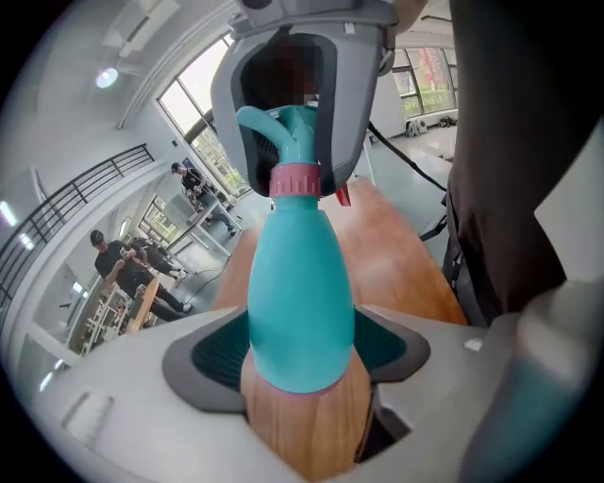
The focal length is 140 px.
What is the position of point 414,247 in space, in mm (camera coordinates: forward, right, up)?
(233, 218, -20)

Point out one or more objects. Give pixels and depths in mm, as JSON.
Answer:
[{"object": "pink collar", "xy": [299, 180], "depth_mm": 87}]

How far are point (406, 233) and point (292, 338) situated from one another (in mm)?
300

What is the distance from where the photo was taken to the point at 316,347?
7.6 centimetres

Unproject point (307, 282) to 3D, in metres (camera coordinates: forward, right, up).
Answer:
(0.084, 0.003, -0.028)

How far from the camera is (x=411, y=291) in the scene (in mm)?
189

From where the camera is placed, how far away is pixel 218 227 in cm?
356.5

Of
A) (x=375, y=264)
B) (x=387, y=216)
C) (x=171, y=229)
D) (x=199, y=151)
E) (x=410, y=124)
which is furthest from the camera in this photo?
(x=171, y=229)

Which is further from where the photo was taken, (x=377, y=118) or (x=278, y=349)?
(x=377, y=118)

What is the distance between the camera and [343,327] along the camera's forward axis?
0.086 meters

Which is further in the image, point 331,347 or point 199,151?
point 199,151

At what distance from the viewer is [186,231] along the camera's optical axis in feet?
5.644

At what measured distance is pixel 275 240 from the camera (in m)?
0.093

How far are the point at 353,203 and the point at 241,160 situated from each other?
1.301 ft

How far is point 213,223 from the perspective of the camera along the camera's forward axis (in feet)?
13.846

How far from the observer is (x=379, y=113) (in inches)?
106.61

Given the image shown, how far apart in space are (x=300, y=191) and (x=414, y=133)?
505.0 cm

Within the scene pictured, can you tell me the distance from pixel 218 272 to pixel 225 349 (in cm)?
229.8
